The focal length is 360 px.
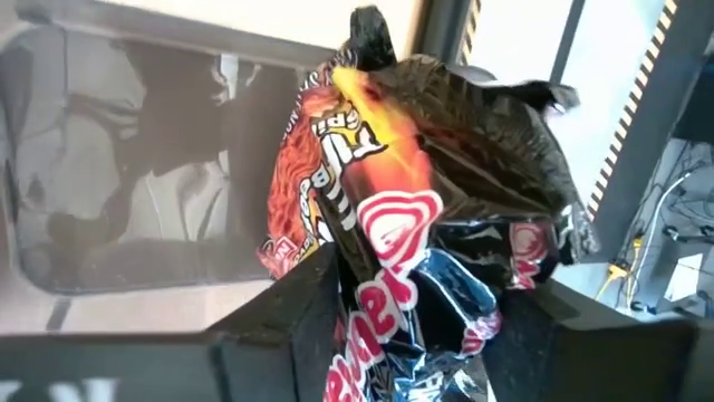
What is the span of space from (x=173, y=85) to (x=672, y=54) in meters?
2.199

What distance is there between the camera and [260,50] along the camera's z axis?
0.570 feet

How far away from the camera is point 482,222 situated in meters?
0.075

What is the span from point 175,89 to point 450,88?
128mm

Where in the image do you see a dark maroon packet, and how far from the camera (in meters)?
[424,212], 0.079 meters

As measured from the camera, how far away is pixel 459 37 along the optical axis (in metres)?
0.216

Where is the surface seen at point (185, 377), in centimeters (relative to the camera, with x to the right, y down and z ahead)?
(-1.7, 1.7, 3.5)

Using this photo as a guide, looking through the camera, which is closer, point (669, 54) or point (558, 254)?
point (558, 254)

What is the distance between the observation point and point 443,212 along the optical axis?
3.05 inches

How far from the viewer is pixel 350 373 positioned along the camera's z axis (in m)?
0.094

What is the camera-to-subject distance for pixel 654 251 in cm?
223.7

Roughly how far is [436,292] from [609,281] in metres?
2.579

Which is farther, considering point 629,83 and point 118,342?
point 629,83

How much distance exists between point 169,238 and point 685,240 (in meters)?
3.094

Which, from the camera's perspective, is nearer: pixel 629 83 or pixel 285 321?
pixel 285 321

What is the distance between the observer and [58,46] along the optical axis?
0.142 metres

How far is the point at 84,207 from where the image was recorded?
6.41 inches

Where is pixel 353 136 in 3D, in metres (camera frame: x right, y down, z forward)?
(-0.001, -0.017, 0.096)
